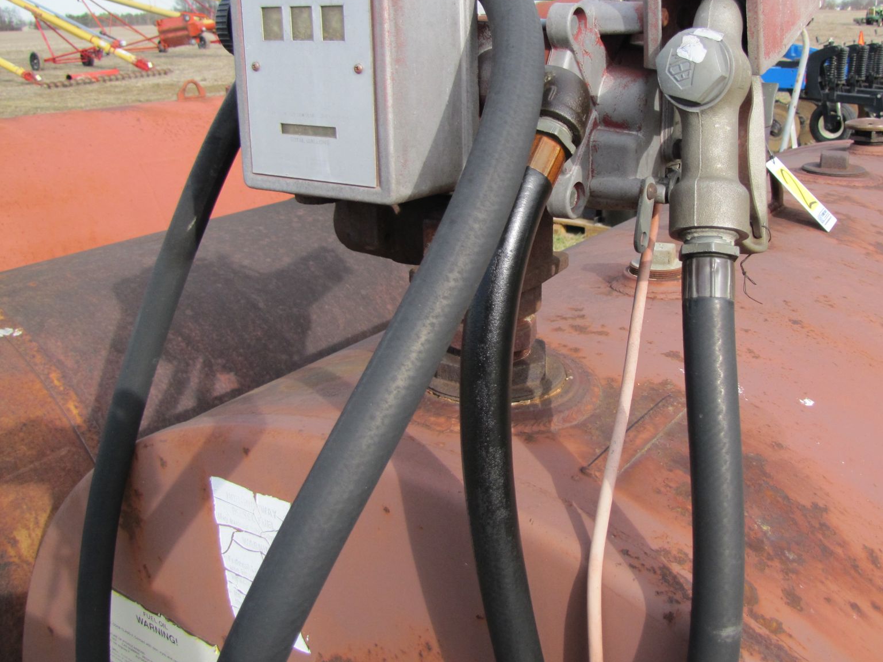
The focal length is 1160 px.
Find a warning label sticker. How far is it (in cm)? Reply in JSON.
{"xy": [246, 536], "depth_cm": 97.7}
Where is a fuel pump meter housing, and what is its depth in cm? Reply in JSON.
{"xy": [358, 70], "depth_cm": 78.0}
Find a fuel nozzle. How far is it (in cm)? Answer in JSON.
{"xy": [709, 127], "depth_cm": 77.4}
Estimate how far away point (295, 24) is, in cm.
79.6
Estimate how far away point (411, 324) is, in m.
0.696
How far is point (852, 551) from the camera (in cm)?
91.7
